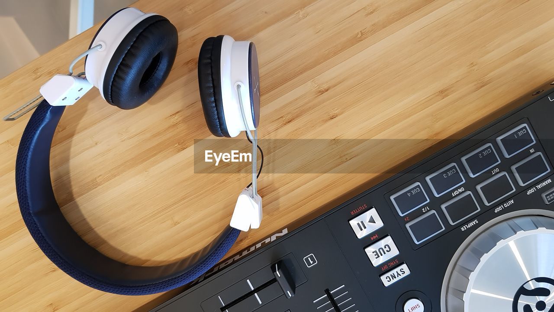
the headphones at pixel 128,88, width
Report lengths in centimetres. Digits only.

17.2

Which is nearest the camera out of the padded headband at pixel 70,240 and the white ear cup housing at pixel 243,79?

white ear cup housing

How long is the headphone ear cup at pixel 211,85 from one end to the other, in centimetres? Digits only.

6.6

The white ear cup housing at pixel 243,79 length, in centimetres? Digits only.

6.3

